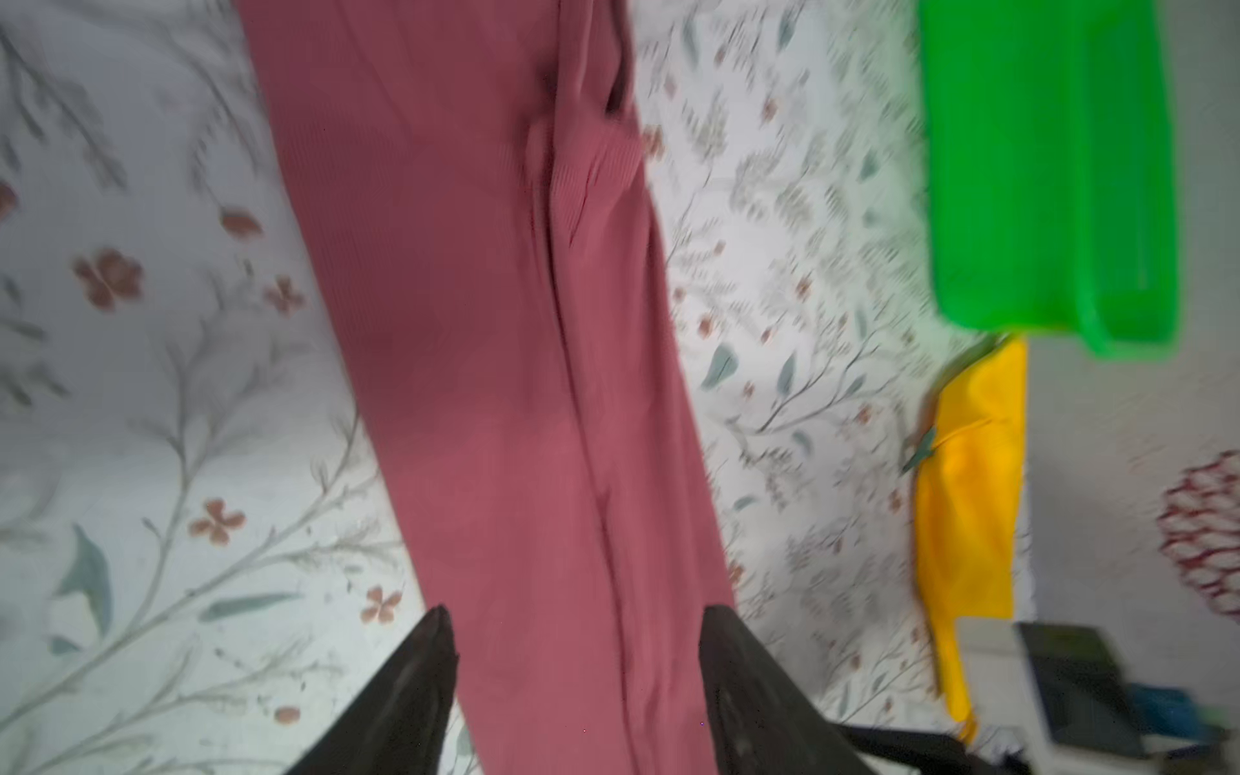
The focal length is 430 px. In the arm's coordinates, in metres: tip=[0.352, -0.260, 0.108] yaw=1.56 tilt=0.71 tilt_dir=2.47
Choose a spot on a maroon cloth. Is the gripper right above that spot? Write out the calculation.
Maroon cloth: at (454, 119)
Where the gripper would land: (485, 531)
Gap right in the image ≈ -0.017 m
Gap up in the image ≈ 0.157 m
Image right, in the arm's axes = (cos(yaw), sin(yaw)) = (cos(1.56), sin(1.56)) = (0.011, 1.000)
Image up, in the arm's axes = (-sin(yaw), cos(yaw)) = (-1.000, 0.011)
Move = gap right × image right + gap up × image up = -0.017 × (0.011, 1.000) + 0.157 × (-1.000, 0.011) = (-0.157, -0.015) m
New position = tip + move = (0.352, -0.260) + (-0.157, -0.015) = (0.195, -0.275) m
Distance to move = √((-0.157)² + (-0.015)²) = 0.158 m
Lined up (within 0.02 m)? 0.158 ≥ 0.02, so no
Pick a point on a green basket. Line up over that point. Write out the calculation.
Green basket: at (1053, 200)
Where the gripper would land: (485, 531)
Gap right in the image ≈ 0.383 m
Gap up in the image ≈ 0.185 m
Image right, in the arm's axes = (cos(yaw), sin(yaw)) = (cos(1.56), sin(1.56)) = (0.011, 1.000)
Image up, in the arm's axes = (-sin(yaw), cos(yaw)) = (-1.000, 0.011)
Move = gap right × image right + gap up × image up = 0.383 × (0.011, 1.000) + 0.185 × (-1.000, 0.011) = (-0.181, 0.385) m
New position = tip + move = (0.352, -0.260) + (-0.181, 0.385) = (0.171, 0.125) m
Distance to move = √((-0.181)² + 0.385²) = 0.425 m
Already lined up (within 0.02 m)? 0.425 ≥ 0.02, so no
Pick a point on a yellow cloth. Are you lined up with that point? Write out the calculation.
Yellow cloth: at (971, 472)
Where the gripper would land: (485, 531)
Gap right in the image ≈ 0.378 m
Gap up in the image ≈ 0.001 m
Image right, in the arm's axes = (cos(yaw), sin(yaw)) = (cos(1.56), sin(1.56)) = (0.011, 1.000)
Image up, in the arm's axes = (-sin(yaw), cos(yaw)) = (-1.000, 0.011)
Move = gap right × image right + gap up × image up = 0.378 × (0.011, 1.000) + 0.001 × (-1.000, 0.011) = (0.003, 0.378) m
New position = tip + move = (0.352, -0.260) + (0.003, 0.378) = (0.355, 0.118) m
Distance to move = √(0.003² + 0.378²) = 0.378 m
Lined up (within 0.02 m)? 0.378 ≥ 0.02, so no
